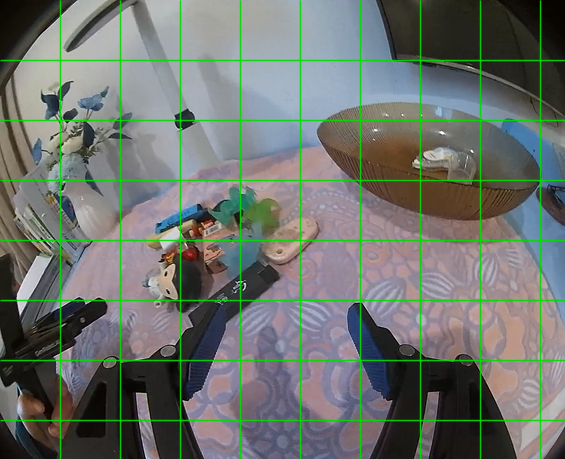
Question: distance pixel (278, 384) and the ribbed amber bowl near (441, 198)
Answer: 16.3 centimetres

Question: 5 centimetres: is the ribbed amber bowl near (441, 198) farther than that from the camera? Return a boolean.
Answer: True

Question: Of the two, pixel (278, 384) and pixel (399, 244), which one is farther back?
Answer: Pixel (399, 244)

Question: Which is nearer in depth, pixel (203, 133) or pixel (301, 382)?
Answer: Pixel (301, 382)

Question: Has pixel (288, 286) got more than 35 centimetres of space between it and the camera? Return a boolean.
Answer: False

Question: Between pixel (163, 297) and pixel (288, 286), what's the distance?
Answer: 12.1 centimetres

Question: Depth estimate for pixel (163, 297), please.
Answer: 18.3 centimetres

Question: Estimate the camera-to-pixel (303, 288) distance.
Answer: 16.6 centimetres

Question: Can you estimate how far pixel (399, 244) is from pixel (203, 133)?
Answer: 34.3 centimetres

